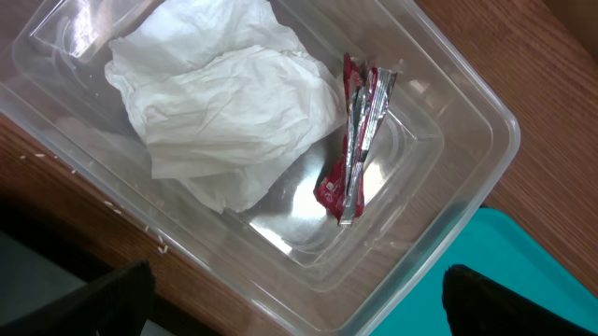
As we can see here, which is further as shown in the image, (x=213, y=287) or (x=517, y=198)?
(x=517, y=198)

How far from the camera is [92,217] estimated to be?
24.9 centimetres

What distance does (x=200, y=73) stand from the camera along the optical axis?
0.23m

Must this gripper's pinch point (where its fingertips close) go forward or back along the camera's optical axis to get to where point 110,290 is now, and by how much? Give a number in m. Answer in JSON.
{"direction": "back", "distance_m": 0.022}

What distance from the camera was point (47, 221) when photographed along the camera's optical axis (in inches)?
9.62

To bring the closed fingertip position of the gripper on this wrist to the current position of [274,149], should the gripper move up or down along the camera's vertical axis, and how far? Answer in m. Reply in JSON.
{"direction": "up", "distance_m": 0.048}

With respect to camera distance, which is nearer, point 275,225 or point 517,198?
point 275,225

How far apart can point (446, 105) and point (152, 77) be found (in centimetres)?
21.9

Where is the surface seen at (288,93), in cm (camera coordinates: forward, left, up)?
(22.8, 0.9, 5.7)

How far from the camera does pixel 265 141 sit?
22.7cm

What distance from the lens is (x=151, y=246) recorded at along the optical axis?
25.8cm

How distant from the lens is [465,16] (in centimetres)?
28.6

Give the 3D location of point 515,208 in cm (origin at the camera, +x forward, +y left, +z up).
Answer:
(31.0, -22.1, -4.1)

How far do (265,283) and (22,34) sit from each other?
0.28 m

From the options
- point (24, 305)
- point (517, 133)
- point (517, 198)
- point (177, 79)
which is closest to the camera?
point (517, 133)

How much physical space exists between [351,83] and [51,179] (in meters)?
0.25

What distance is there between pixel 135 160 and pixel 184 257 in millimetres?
92

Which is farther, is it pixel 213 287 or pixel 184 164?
pixel 213 287

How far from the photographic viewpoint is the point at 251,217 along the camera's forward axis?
266 millimetres

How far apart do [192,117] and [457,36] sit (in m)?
0.25

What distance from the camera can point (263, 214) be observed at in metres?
0.27

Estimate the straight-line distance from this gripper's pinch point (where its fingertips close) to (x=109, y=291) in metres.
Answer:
0.05

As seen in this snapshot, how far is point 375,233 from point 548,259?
0.624ft

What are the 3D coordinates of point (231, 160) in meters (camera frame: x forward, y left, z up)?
(0.218, 0.050, 0.007)

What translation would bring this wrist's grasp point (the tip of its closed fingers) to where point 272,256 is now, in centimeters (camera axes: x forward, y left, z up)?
(17.7, 2.4, -4.4)

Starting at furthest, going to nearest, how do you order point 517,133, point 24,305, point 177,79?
point 24,305
point 177,79
point 517,133

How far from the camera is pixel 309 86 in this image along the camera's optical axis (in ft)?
0.77
